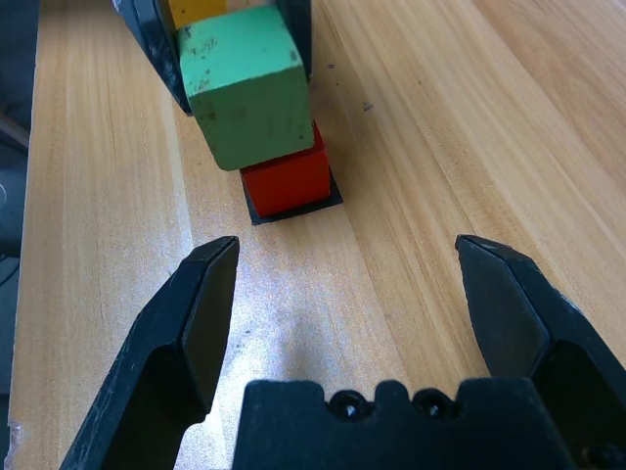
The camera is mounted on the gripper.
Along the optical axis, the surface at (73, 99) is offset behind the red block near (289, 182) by 6.7 cm.
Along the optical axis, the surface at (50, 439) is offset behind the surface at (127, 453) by 9.3 cm.
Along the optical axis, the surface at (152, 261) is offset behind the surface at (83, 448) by 13.3 cm.
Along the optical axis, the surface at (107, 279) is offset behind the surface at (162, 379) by 11.2 cm.
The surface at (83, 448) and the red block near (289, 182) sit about 13.8 cm from each other.
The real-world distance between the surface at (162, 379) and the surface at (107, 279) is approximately 13.3 cm.
